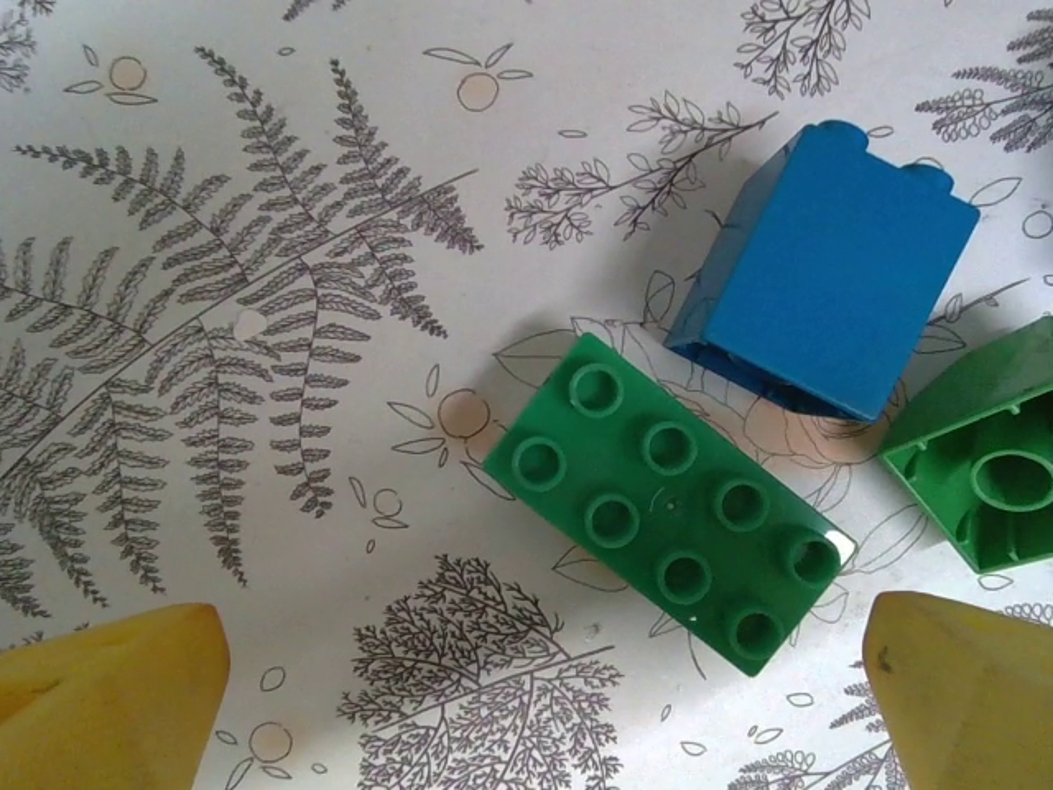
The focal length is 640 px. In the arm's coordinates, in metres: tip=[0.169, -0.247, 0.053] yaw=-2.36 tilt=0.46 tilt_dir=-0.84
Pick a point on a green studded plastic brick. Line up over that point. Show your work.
Green studded plastic brick: at (604, 453)
Going straight down, the gripper lands at: (539, 562)
Offset right in the picture ≈ 0.011 m
Offset up in the picture ≈ 0.024 m
Picture right, in the arm's axes = (cos(yaw), sin(yaw)) = (cos(-2.36), sin(-2.36)) = (-0.710, -0.704)
Picture up, in the arm's axes = (-sin(yaw), cos(yaw)) = (0.704, -0.710)
Move = offset right * picture right + offset up * picture up = 0.011 * (-0.710, -0.704) + 0.024 * (0.704, -0.710) = (0.009, -0.025) m
New position = tip + move = (0.169, -0.247) + (0.009, -0.025) = (0.178, -0.272) m
Length of the move = sqrt(0.009^2 + (-0.025)^2) = 0.027 m
Already lined up (within 0.02 m)? 0.027 >= 0.02, so no
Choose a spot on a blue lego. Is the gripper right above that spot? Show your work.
Blue lego: at (839, 246)
Going straight down, the gripper lands at: (539, 562)
Offset right in the picture ≈ 0.049 m
Offset up in the picture ≈ 0.057 m
Picture right, in the arm's axes = (cos(yaw), sin(yaw)) = (cos(-2.36), sin(-2.36)) = (-0.710, -0.704)
Picture up, in the arm's axes = (-sin(yaw), cos(yaw)) = (0.704, -0.710)
Move = offset right * picture right + offset up * picture up = 0.049 * (-0.710, -0.704) + 0.057 * (0.704, -0.710) = (0.005, -0.075) m
New position = tip + move = (0.169, -0.247) + (0.005, -0.075) = (0.174, -0.322) m
Length of the move = sqrt(0.005^2 + (-0.075)^2) = 0.075 m
Lined up (within 0.02 m)? 0.075 >= 0.02, so no
